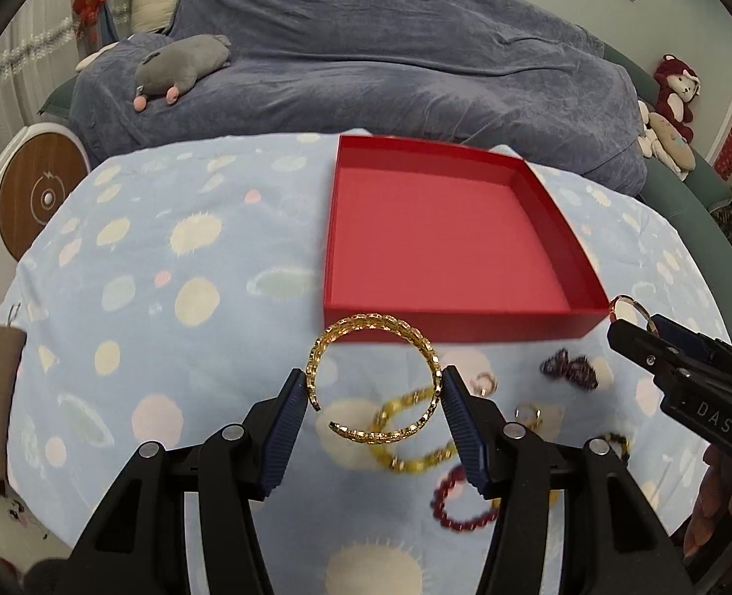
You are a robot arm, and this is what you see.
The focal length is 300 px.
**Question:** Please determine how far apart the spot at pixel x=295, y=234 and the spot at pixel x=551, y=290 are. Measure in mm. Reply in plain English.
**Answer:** Somewhere around 262 mm.

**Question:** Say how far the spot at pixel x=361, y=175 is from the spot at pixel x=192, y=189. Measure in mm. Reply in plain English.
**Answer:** Just about 215 mm.

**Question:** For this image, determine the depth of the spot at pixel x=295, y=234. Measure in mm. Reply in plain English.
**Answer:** Maybe 281 mm.

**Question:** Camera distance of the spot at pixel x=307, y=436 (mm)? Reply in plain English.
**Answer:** Maybe 180 mm.

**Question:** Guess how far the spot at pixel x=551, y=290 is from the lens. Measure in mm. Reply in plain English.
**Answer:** That's 267 mm.

